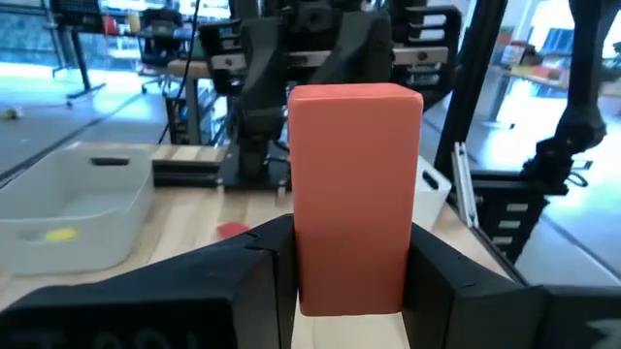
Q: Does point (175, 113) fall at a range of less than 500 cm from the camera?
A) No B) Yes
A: B
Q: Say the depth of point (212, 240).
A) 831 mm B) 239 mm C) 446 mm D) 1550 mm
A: C
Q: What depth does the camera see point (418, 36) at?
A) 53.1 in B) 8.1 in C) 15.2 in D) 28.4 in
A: B
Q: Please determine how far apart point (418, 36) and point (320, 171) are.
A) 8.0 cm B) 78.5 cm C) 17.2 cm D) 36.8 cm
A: C
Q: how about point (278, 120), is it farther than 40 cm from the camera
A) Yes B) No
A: A
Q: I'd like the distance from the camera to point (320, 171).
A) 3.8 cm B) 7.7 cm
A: B
